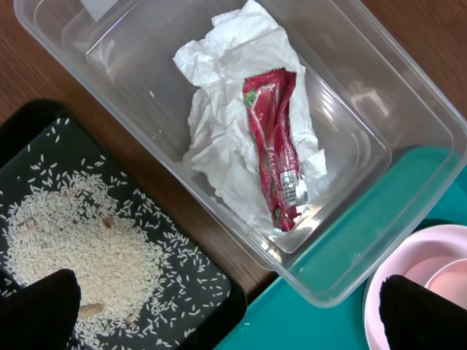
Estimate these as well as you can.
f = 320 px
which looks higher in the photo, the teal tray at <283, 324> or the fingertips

In the photo, the fingertips appear higher than the teal tray at <283, 324>.

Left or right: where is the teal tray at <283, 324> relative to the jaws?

Right, judging by the image.

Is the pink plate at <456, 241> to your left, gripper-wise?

nope

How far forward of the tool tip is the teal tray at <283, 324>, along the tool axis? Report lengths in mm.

159 millimeters or so.

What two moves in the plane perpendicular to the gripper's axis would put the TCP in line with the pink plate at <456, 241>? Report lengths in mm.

It's 249 millimeters right and 145 millimeters down in the gripper's frame.

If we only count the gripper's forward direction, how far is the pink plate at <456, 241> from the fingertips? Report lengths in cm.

20.9 centimeters forward.

